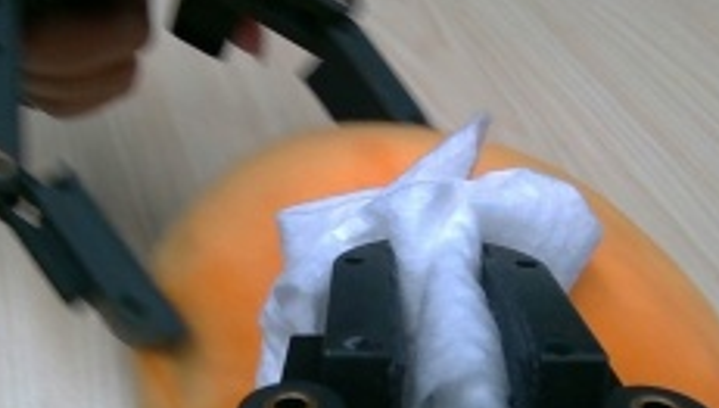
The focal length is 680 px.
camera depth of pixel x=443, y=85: 34 centimetres
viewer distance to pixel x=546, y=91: 34 centimetres
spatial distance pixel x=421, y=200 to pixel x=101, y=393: 16 centimetres
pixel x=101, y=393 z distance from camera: 22 centimetres
